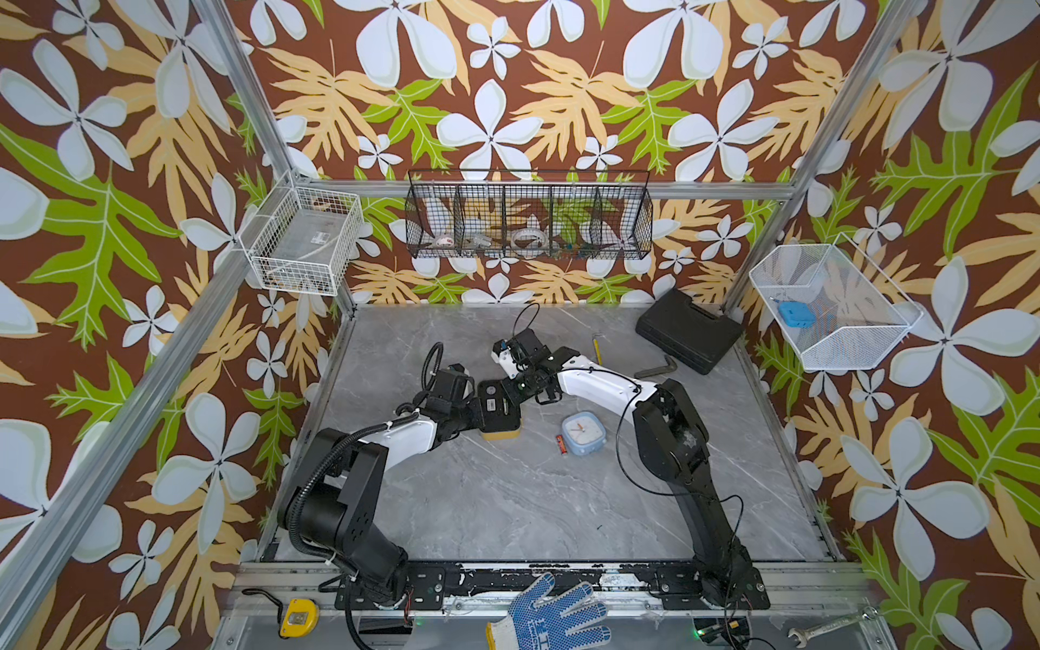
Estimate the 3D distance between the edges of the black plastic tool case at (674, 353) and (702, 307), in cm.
19.4
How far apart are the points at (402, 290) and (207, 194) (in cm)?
57.5
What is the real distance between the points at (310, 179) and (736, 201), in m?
1.041
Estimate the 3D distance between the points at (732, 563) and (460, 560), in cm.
49.2
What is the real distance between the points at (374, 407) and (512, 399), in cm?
37.3
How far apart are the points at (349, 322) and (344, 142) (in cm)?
54.2
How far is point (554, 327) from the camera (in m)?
1.189
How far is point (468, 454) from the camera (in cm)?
92.8
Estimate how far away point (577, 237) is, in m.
1.085
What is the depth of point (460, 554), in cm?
79.8
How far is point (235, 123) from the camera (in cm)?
76.6
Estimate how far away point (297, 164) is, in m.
0.919
